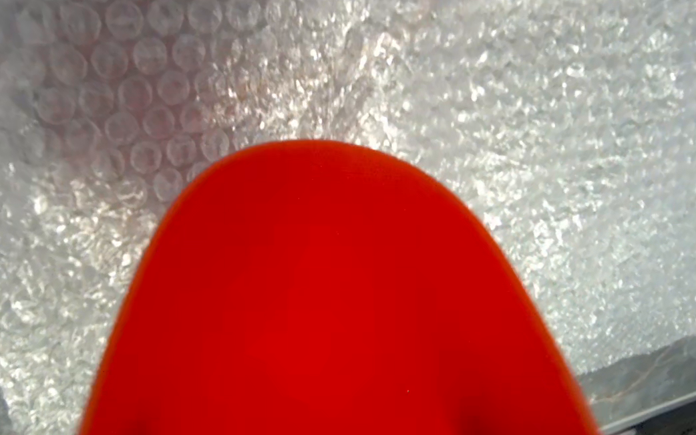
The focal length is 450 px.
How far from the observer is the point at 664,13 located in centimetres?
18.7

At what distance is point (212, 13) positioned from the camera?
11.7 cm

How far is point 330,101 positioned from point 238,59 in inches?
1.32

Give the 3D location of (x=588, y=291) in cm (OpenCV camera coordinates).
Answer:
(12.5, 3.5, 26.2)

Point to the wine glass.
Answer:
[135,77]

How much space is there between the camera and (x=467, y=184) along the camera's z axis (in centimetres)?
18.9

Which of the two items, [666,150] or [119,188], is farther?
[666,150]

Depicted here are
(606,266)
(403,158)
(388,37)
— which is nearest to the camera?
(388,37)

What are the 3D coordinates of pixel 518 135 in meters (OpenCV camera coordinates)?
(0.066, -0.031, 0.187)

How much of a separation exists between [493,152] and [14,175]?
6.57 inches

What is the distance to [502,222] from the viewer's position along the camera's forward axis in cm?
20.9

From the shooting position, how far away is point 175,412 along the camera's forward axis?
0.077 metres

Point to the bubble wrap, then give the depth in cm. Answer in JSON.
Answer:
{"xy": [409, 19], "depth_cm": 14.3}

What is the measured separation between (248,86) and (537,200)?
0.460ft

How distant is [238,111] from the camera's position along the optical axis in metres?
0.134

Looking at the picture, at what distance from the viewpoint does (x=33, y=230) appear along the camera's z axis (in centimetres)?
12.5

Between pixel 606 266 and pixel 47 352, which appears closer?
pixel 47 352

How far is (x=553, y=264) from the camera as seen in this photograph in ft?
0.779

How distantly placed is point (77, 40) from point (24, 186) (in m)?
0.043
